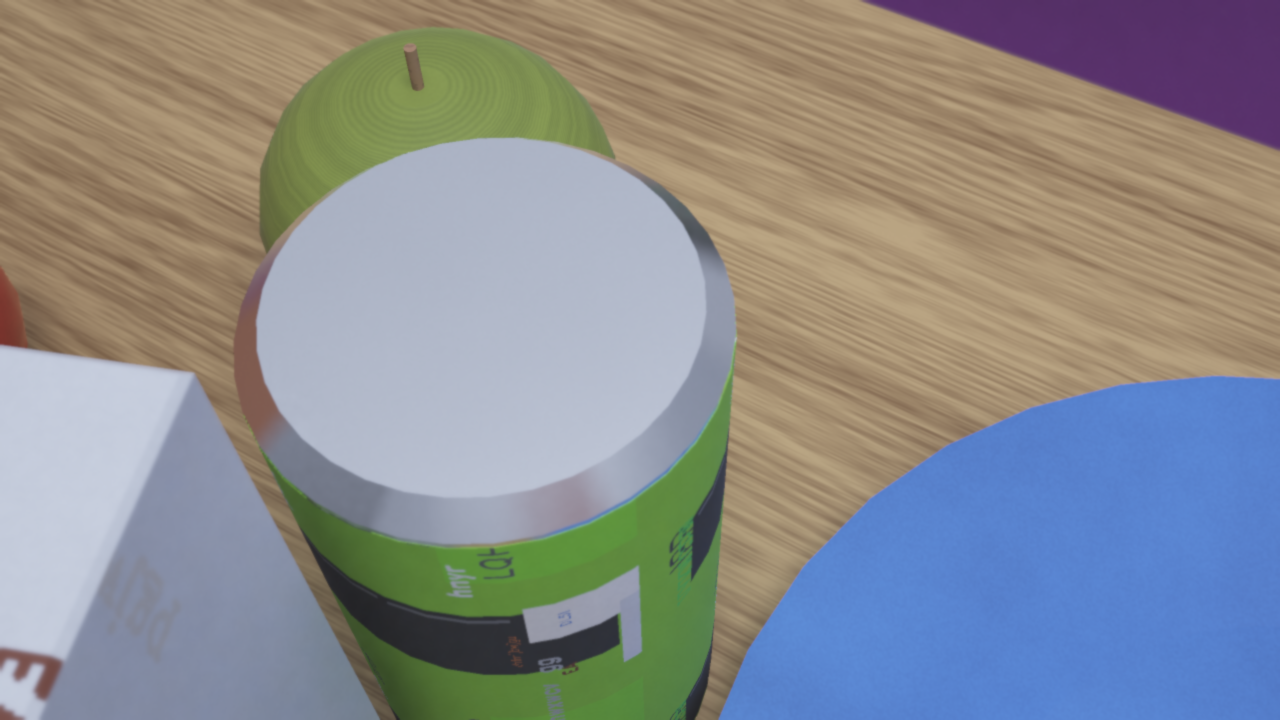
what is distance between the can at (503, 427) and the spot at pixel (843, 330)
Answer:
172 mm.
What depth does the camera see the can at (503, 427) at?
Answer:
156 mm.
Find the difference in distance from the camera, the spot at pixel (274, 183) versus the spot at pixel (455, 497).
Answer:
114 mm.
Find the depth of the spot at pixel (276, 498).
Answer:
289 mm.
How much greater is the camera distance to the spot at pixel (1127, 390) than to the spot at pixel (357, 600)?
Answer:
100 mm.
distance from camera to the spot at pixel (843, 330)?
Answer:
313 mm.
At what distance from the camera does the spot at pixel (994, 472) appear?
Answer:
271 mm.
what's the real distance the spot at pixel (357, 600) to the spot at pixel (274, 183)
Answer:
115 mm.
